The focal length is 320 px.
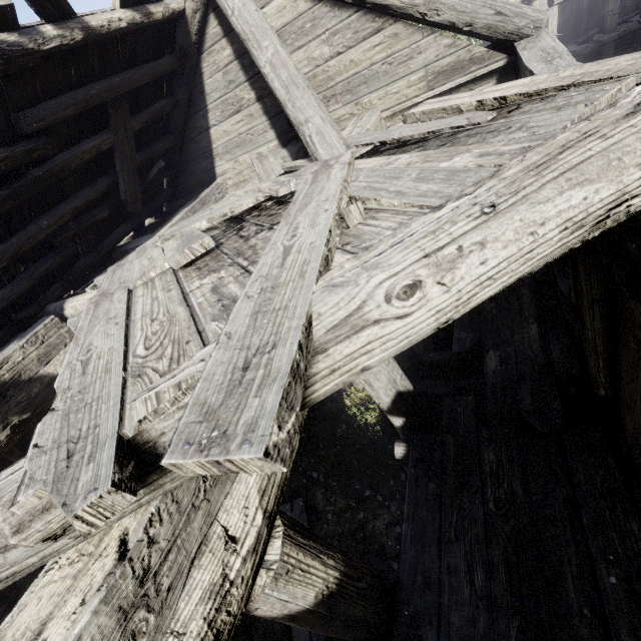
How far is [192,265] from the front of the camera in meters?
2.56

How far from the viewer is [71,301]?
15.1ft

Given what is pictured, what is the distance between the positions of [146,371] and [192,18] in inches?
271

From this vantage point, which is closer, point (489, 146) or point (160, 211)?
point (489, 146)

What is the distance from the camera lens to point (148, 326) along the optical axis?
1.88m

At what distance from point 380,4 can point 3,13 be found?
4642mm

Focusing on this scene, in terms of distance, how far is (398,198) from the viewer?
5.71 ft

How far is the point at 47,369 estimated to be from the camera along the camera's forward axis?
4359 mm

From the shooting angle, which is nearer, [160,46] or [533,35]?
[533,35]

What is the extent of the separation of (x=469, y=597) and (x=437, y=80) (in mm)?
6879

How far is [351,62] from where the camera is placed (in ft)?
17.8

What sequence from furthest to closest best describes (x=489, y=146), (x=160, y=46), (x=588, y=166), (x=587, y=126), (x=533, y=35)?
(x=160, y=46), (x=533, y=35), (x=489, y=146), (x=587, y=126), (x=588, y=166)

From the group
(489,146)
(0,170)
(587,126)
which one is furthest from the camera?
(0,170)

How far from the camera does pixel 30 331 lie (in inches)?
173

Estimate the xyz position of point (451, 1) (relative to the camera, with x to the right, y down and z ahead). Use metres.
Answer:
(1.84, -4.50, 4.52)

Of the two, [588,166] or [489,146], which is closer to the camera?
[588,166]

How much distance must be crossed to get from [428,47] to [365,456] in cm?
699

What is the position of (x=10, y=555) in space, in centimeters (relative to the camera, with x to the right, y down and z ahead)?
(-119, 90, 123)

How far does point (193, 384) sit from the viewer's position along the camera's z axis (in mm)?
1201

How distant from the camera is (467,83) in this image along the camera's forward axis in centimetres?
525

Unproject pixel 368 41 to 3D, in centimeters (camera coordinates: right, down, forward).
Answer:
(77, -450, 518)

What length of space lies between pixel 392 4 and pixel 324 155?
124 inches

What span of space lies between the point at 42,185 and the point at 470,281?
5.70 m
